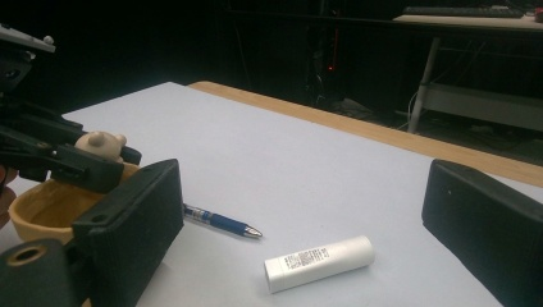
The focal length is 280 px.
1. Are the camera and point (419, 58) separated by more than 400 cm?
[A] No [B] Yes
A
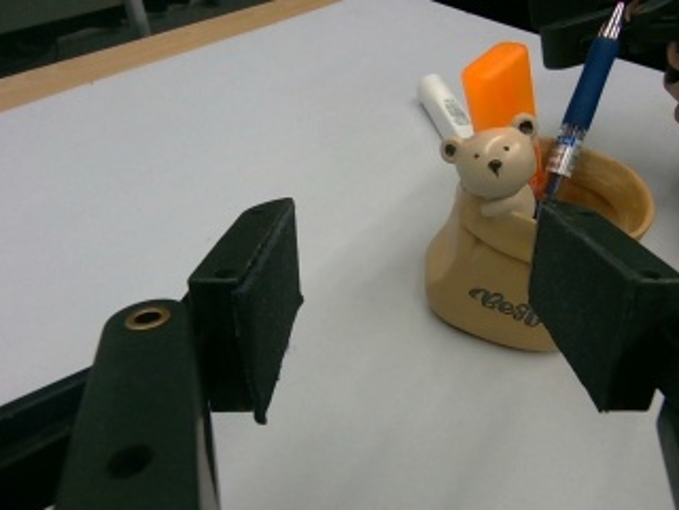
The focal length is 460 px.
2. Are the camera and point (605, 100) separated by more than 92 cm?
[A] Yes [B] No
B
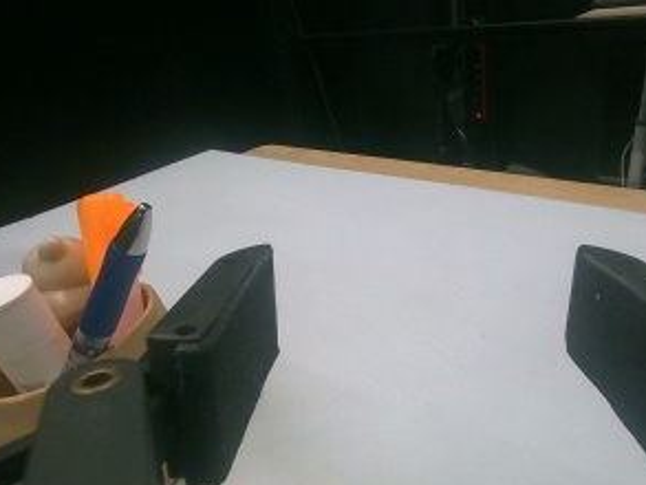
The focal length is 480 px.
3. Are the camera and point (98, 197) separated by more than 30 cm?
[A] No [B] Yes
A
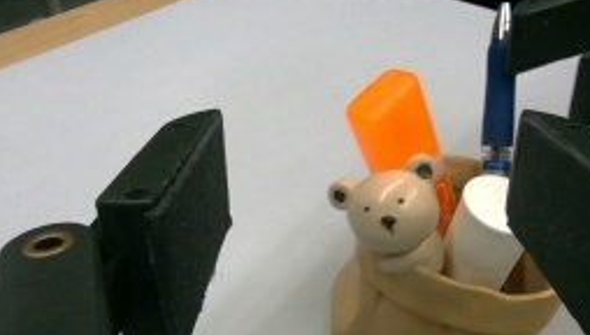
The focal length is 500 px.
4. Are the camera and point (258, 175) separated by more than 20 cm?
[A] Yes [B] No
A
